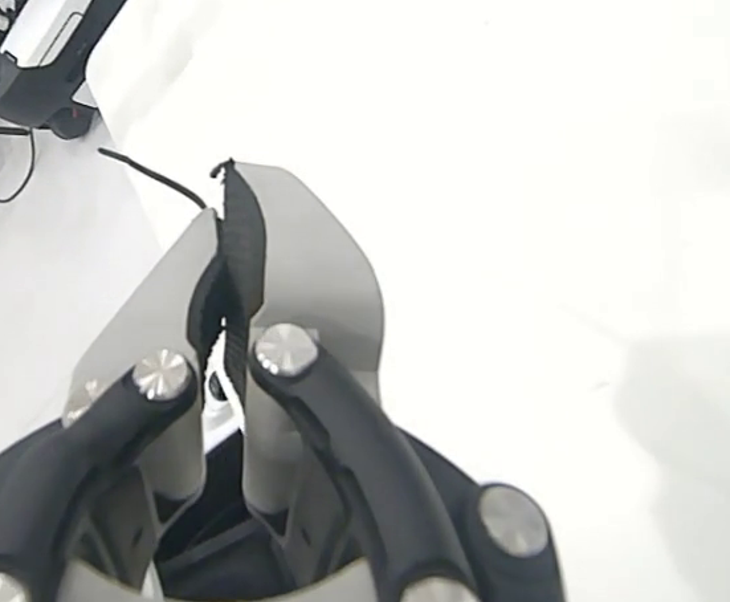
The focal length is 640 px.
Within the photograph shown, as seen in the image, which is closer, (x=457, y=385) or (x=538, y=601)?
(x=538, y=601)

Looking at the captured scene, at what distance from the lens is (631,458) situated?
0.28 meters

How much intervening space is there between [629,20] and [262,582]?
2.494 feet

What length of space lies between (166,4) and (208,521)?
0.69 meters

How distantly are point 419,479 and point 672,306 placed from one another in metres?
0.23

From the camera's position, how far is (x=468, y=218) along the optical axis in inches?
13.08

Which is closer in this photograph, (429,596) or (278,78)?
(429,596)

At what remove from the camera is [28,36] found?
1525 mm

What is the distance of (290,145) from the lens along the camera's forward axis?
0.41 metres

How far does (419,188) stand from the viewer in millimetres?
350

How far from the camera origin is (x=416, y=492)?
0.258ft

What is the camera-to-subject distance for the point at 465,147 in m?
0.34

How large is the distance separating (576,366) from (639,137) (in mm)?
107

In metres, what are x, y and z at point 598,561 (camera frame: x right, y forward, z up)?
(0.088, 0.279, -0.100)

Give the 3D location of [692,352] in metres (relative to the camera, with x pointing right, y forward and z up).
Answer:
(0.125, 0.275, -0.017)

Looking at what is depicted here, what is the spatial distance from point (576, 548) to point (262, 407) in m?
0.23

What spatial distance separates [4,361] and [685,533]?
2.23 metres

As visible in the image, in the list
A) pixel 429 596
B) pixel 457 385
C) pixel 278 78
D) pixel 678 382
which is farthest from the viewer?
pixel 278 78

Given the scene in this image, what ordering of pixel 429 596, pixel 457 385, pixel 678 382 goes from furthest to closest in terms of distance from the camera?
1. pixel 457 385
2. pixel 678 382
3. pixel 429 596

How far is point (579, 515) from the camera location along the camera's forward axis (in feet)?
0.94

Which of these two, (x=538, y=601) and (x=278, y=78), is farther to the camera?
(x=278, y=78)

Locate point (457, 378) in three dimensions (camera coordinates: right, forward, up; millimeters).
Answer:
(43, 321, -35)

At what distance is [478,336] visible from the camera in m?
0.32
